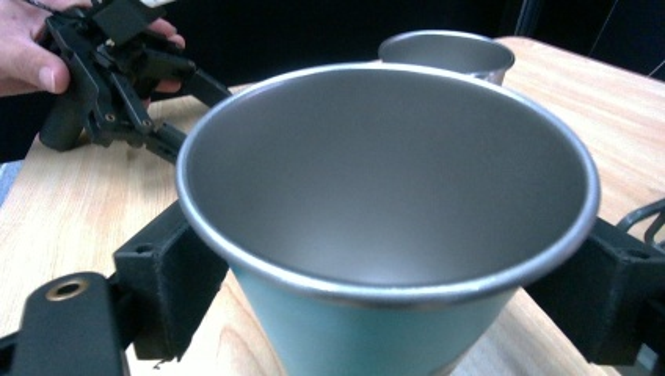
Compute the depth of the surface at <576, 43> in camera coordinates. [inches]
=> About 44.3 in
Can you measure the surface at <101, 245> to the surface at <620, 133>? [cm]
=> About 39.7 cm
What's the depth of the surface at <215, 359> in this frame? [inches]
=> About 5.9 in
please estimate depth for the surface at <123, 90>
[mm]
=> About 220 mm
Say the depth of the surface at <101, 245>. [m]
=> About 0.205 m
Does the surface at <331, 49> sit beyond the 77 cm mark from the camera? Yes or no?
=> Yes
